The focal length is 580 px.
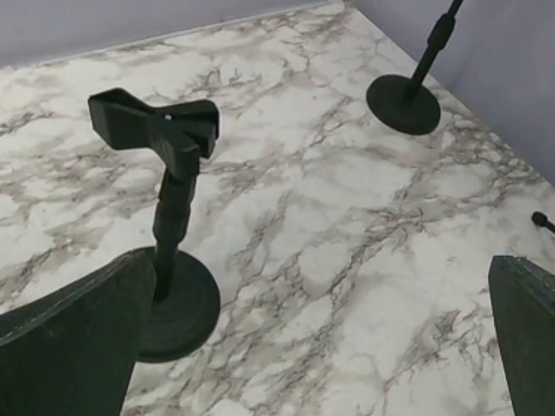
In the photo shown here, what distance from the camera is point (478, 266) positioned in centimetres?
65.3

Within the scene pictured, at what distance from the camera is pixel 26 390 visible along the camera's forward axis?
0.096m

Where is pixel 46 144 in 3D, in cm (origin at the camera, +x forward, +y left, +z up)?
(61.5, 23.0, 6.4)

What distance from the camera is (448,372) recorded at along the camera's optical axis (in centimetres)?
55.7

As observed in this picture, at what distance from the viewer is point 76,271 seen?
0.534 meters

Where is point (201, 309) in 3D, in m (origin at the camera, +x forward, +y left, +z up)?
(0.521, 0.065, -0.089)

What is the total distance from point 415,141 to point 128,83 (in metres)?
0.367

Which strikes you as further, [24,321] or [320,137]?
[320,137]

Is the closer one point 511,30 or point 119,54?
point 119,54

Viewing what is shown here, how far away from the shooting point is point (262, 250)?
1.957 feet

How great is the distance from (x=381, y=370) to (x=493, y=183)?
0.341 metres

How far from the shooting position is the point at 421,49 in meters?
0.917

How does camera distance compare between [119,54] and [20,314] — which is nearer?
[20,314]

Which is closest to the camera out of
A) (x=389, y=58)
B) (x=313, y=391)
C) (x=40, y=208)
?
(x=313, y=391)

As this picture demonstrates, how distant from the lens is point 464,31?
0.849 metres

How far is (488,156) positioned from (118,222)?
19.73 inches

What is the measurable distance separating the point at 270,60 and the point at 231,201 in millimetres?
263

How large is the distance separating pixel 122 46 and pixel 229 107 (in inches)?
6.08

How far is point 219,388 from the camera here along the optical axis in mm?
497

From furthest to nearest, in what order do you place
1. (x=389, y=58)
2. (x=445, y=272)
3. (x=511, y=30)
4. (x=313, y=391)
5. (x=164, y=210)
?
(x=389, y=58) > (x=511, y=30) > (x=445, y=272) > (x=313, y=391) > (x=164, y=210)

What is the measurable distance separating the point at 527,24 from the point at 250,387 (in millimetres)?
609

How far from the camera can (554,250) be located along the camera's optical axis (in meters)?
0.703

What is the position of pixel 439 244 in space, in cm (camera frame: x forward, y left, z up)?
(66.0, -18.8, -4.2)
